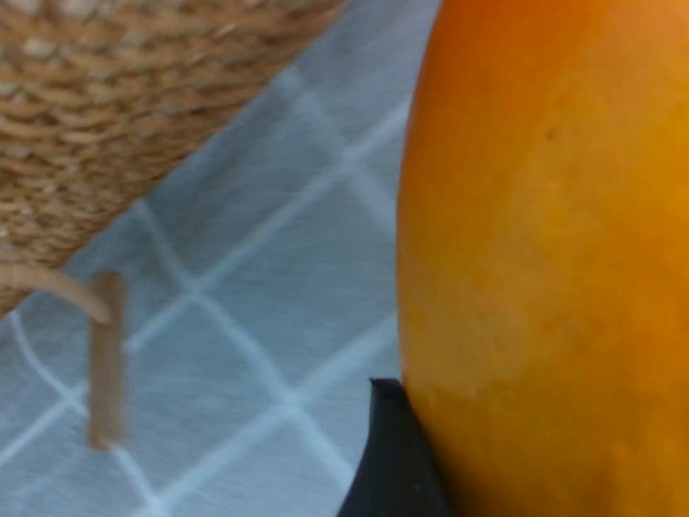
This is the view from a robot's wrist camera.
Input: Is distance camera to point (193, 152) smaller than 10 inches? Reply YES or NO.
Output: YES
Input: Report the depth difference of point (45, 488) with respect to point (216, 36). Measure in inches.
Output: 2.4
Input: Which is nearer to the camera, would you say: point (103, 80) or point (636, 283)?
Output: point (636, 283)
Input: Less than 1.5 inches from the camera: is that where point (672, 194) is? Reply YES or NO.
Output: NO
